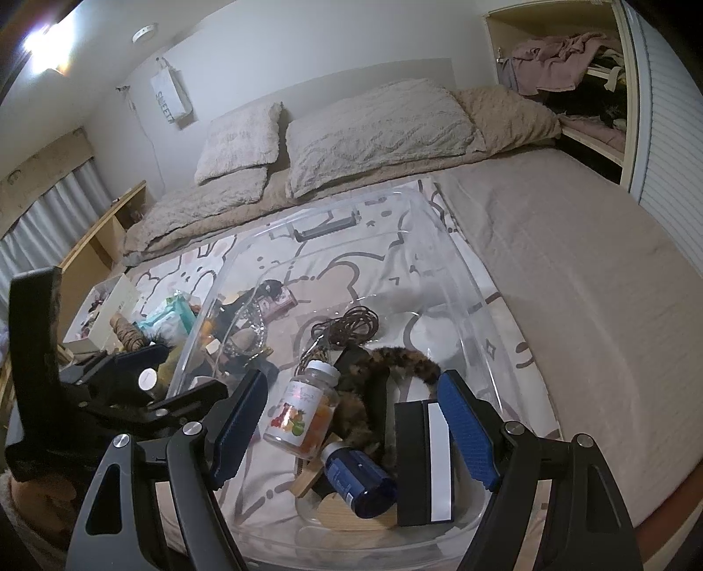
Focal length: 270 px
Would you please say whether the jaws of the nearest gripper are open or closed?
Open

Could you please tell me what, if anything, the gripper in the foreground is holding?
Nothing

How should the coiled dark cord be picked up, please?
Gently, keeping the coil together

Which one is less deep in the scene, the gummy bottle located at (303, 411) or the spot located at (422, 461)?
The spot located at (422, 461).

